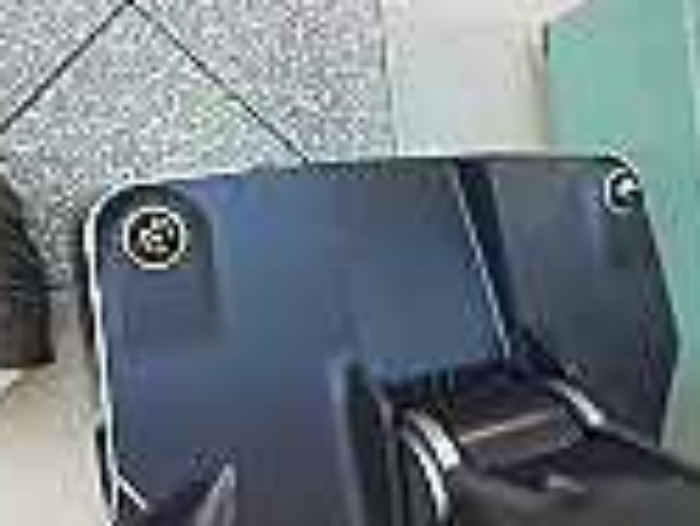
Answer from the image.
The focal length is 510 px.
- please estimate depth for the spot at pixel column 142, row 81
(in mm) Digits only.
= 681
- Taking depth into account, what's the distance between the spot at pixel column 450, row 260 and the spot at pixel column 142, row 81? (in mm) Digits only.
= 481
- Compute the norm of the vector from the spot at pixel column 282, row 416 to the spot at pixel column 490, row 478. (in mm) Digits only.
= 178
- Find the depth of the spot at pixel column 221, row 260. (in mm) Digits only.
= 450
- How far off is the spot at pixel column 490, row 478 from whoever took this picture? (in mm) Digits only.
= 395
- Of the two, the spot at pixel column 450, row 260 and the spot at pixel column 238, row 444, which one is farther back?
= spot at pixel column 450, row 260
- the depth at the spot at pixel column 282, row 416? (in mm) Digits only.
= 456
- What is the depth value of the spot at pixel column 439, row 495? (in mm) Digits only.
= 400
